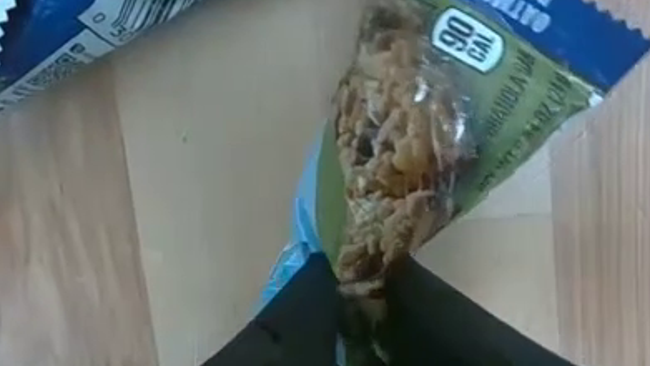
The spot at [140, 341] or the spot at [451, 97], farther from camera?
spot at [140, 341]
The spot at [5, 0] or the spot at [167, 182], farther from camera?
spot at [167, 182]
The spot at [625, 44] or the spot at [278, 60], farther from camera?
spot at [278, 60]
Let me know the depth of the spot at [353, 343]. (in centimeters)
8.8
